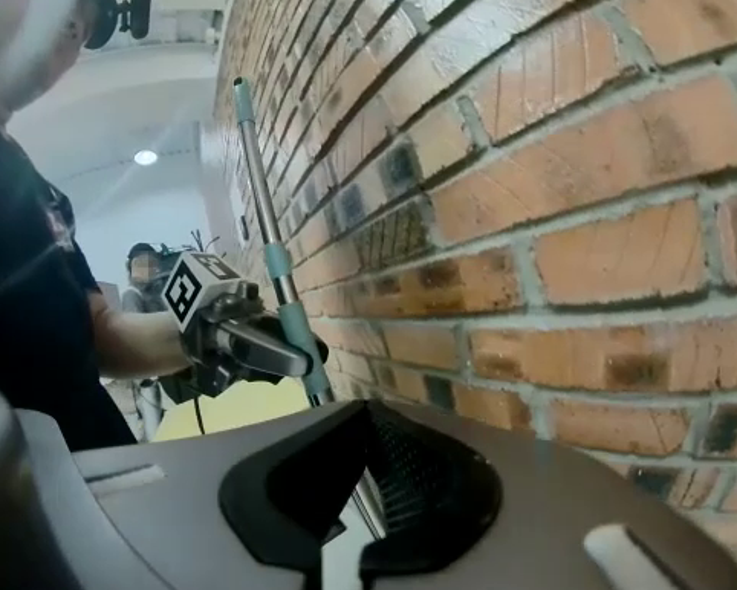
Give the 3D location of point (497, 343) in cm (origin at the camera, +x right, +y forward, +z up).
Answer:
(11.0, 18.0, -4.1)

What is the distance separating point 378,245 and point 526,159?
17.4 cm

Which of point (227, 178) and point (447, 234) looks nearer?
point (447, 234)

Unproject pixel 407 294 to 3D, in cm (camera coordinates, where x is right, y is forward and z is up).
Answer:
(4.3, 25.2, 0.1)

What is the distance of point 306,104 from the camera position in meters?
0.297

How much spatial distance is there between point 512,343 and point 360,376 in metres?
0.291

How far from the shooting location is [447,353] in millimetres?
228

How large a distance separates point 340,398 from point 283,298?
39.4 centimetres

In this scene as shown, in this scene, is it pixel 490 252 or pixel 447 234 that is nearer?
pixel 490 252

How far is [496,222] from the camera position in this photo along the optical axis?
15.5cm

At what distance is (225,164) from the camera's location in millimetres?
1016

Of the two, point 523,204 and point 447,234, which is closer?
point 523,204

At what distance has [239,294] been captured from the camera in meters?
0.257

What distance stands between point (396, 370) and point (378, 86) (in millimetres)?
344

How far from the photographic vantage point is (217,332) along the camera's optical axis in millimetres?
211

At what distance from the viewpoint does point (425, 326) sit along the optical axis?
9.57 inches

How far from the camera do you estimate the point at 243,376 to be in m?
0.259

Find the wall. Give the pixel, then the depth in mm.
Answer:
[563,208], 115 mm
